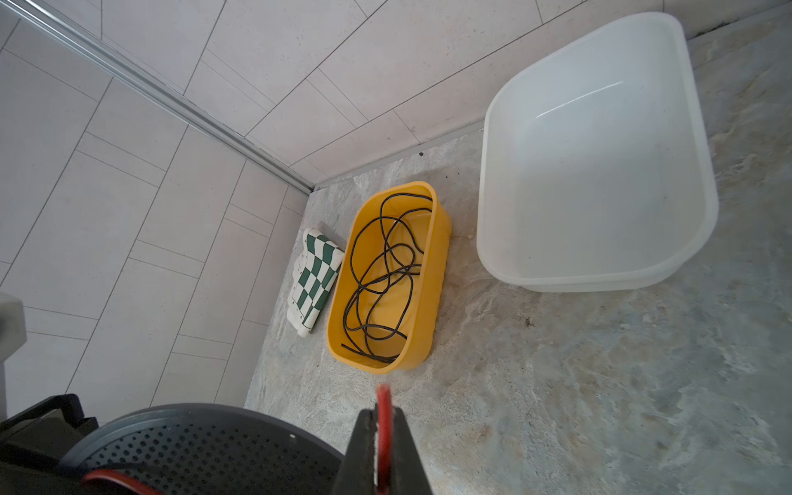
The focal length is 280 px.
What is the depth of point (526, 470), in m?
0.254
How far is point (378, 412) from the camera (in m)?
0.085
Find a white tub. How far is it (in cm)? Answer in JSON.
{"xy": [702, 201], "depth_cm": 18.8}
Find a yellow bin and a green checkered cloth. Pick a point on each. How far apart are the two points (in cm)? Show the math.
Yellow bin: at (437, 274), depth ≈ 35.8 cm
Green checkered cloth: at (317, 279), depth ≈ 58.4 cm
Gap across the image ≈ 20.9 cm
Depth gap = 58.4 - 35.8 = 22.6 cm
Total distance = √(gap across the image² + depth gap²) = √(20.9² + 22.6²) = 30.8 cm
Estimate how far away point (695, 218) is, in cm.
19.4
